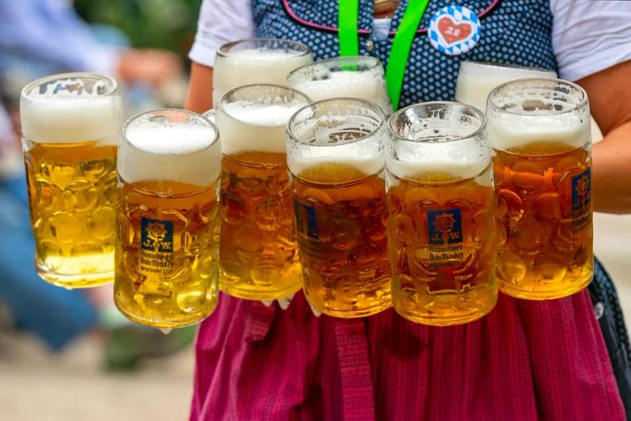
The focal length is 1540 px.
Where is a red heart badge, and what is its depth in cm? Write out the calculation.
Location: (454, 30)
Opposite edges: (427, 36), (480, 24)
Size in pixels = √((480 - 427)² + (36 - 24)²) = 54 px
Physical size ≈ 5.9 cm
Depth = focal length · physical size / size in pixels = 1540 · 5.9 / 54 = 168.3 cm
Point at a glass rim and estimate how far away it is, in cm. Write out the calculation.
Location: (533, 80)
Opposite edges: (487, 98), (586, 96)
Size in pixels = √((586 - 487)² + (98 - 96)²) = 99 px
Physical size ≈ 9.2 cm
Depth = focal length · physical size / size in pixels = 1540 · 9.2 / 99 = 143.1 cm
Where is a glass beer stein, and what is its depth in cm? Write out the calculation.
Location: (440, 214)
Opposite edges: (436, 102), (445, 324)
Size in pixels = √((445 - 436)² + (324 - 102)²) = 222 px
Physical size ≈ 20.2 cm
Depth = focal length · physical size / size in pixels = 1540 · 20.2 / 222 = 140.1 cm
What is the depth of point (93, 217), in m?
1.552
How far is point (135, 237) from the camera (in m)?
1.462
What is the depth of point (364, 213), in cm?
142.0
